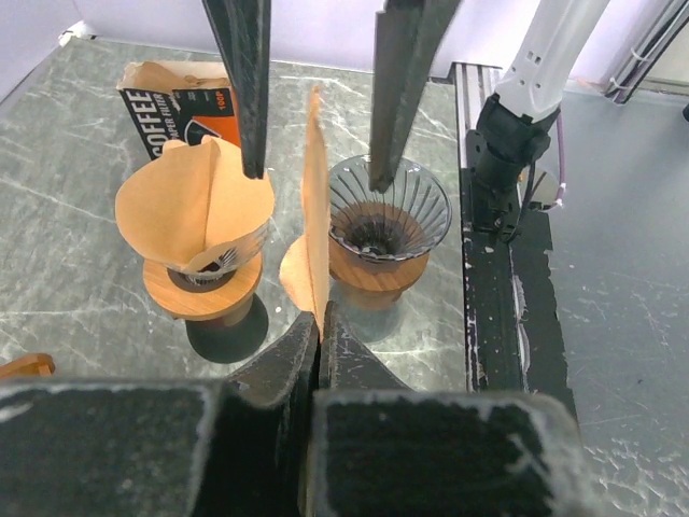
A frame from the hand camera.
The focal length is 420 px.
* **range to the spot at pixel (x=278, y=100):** 70cm.
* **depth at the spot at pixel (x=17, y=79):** 70cm.
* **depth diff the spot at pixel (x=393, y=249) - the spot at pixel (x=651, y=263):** -17cm.
